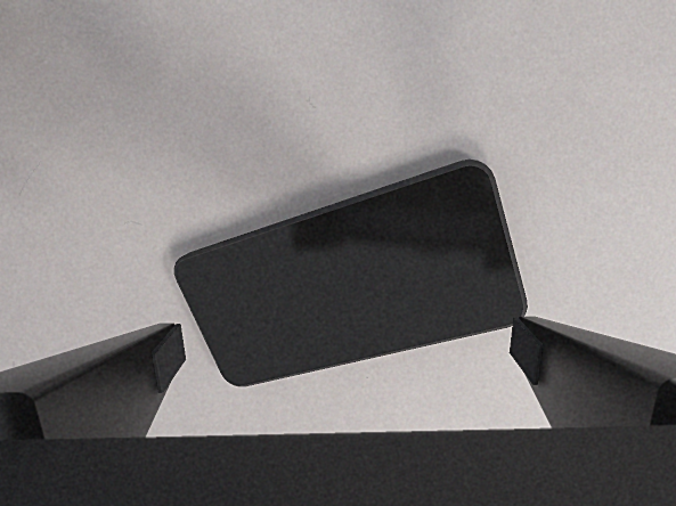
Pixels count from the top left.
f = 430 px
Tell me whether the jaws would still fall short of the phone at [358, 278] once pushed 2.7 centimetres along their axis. yep
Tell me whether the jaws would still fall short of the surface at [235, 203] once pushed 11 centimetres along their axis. nope
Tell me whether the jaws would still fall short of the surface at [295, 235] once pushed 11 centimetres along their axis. nope
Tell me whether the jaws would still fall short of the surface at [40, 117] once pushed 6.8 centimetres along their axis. yep
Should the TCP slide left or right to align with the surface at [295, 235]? left
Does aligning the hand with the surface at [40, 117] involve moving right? nope
